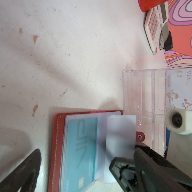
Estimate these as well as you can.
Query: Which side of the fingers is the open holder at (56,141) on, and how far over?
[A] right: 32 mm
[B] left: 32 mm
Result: [B]
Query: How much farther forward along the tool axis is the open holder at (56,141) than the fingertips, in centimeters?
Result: 2.1 cm
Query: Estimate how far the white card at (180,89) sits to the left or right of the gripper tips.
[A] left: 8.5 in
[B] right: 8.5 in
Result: [B]
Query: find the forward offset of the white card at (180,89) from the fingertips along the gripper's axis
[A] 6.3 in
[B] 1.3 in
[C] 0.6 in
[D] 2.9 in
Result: [A]
